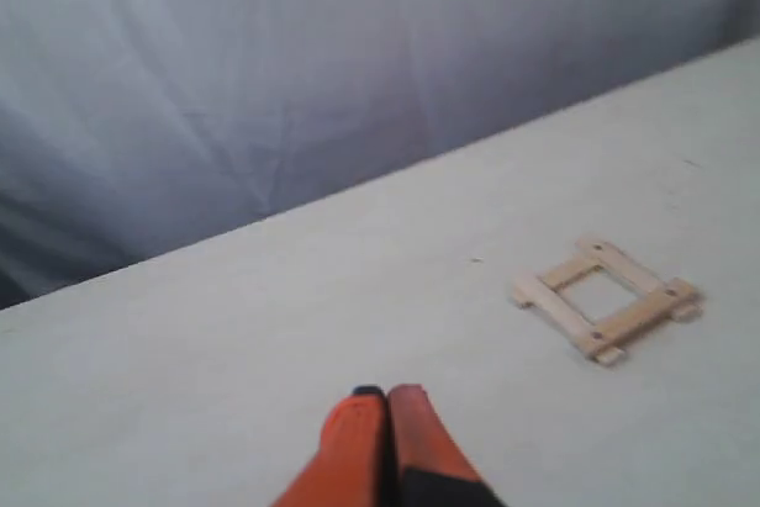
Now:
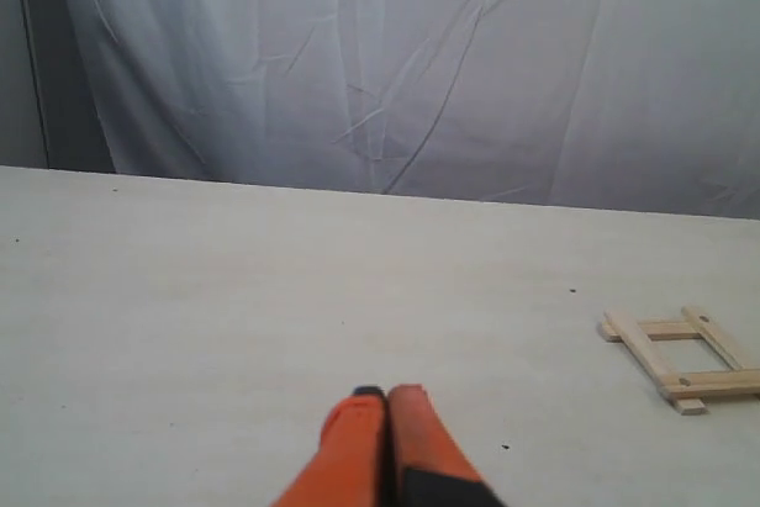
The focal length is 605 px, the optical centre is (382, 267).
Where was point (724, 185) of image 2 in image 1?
[586, 60]
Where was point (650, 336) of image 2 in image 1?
[555, 288]
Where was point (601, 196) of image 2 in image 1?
[477, 117]
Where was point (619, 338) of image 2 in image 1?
[530, 303]
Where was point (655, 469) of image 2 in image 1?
[594, 443]
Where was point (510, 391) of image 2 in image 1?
[446, 413]
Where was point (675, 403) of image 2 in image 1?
[596, 359]
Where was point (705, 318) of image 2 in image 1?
[598, 247]
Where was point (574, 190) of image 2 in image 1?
[449, 122]
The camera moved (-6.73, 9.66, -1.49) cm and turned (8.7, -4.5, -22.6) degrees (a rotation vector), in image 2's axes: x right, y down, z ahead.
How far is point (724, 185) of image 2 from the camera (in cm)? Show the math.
In image 1: (586, 60)
Lens distortion: small
Without the rotation = (586, 60) rotated by (-8.7, 4.5, 22.6) degrees = (680, 253)
Shift in y = 253 - 185 = 68 px
Pixels from centre = 253 - 267 = -14 px
Depth = (focal length · move down - pixels from centre · move ahead) / shift = (605 · 9.66 - (-14) · (-1.49)) / 68 = (5844.3 - 20.86) / 68 = 5823.44 / 68 = 85.6 cm
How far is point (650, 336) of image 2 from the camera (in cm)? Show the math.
In image 1: (555, 288)
Lens distortion: small
Without the rotation = (555, 288) rotated by (-8.7, 4.5, 22.6) degrees = (571, 459)
Shift in y = 459 - 336 = 123 px
Pixels from centre = 459 - 267 = 192 px
Depth = (focal length · move down - pixels from centre · move ahead) / shift = (605 · 9.66 - 192 · (-1.49)) / 123 = (5844.3 - (-286.08)) / 123 = 6130.38 / 123 = 49.8 cm
